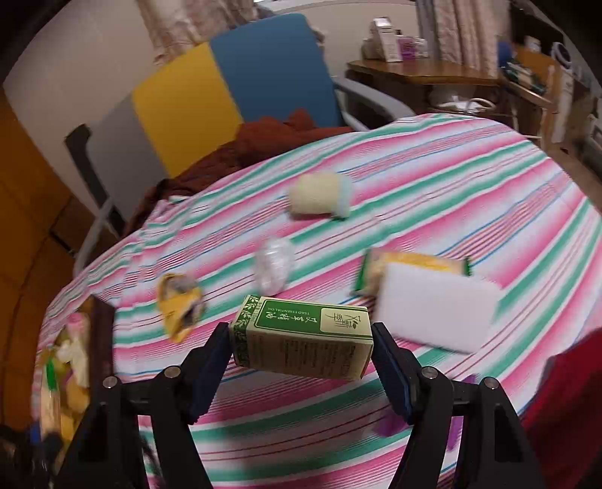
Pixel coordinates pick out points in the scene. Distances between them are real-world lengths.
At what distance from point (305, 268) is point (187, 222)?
0.829 ft

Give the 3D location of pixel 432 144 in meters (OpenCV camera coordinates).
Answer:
(0.225, -0.201, 0.312)

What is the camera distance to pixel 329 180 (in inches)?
10.82

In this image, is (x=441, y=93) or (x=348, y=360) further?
(x=441, y=93)

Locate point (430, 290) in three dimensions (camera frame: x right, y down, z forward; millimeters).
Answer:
(102, 22, 160)

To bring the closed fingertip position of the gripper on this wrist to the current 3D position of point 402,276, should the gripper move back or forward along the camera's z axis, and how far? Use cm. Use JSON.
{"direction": "forward", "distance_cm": 4.1}

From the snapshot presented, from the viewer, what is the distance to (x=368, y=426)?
150 millimetres

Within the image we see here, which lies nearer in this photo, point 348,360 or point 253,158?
point 348,360

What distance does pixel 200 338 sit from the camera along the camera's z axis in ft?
0.80

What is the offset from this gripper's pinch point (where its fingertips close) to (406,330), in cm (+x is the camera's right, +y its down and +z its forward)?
(8.8, 2.0, 4.4)

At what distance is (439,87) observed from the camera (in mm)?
602

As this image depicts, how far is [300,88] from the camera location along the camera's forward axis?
2.401 feet

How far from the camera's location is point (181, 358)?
23.4 cm

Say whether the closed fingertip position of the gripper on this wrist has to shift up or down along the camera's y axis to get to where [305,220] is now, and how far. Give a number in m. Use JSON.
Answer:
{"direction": "up", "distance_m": 0.090}

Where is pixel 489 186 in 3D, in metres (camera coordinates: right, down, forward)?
(0.272, -0.109, 0.236)

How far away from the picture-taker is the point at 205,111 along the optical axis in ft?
2.36

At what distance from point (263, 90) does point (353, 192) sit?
2.430 ft

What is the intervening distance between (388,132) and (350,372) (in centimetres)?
40.8

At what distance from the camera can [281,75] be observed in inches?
26.94

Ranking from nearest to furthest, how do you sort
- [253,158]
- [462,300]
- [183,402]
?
[183,402]
[462,300]
[253,158]

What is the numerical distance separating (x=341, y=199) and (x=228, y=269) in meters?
0.17

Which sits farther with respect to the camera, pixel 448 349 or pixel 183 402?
pixel 448 349

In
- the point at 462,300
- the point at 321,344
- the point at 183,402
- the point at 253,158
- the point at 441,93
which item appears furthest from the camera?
the point at 441,93

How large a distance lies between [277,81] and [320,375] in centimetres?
96.9

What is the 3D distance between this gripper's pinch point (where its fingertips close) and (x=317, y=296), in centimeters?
10.8

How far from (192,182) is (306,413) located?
28.54 inches

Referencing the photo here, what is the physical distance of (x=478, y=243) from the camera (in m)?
0.20
